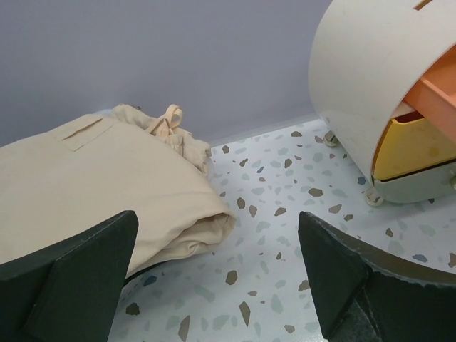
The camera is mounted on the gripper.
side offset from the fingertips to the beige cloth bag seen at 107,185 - Left 12.5 centimetres.
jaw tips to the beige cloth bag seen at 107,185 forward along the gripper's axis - 10.7 centimetres.
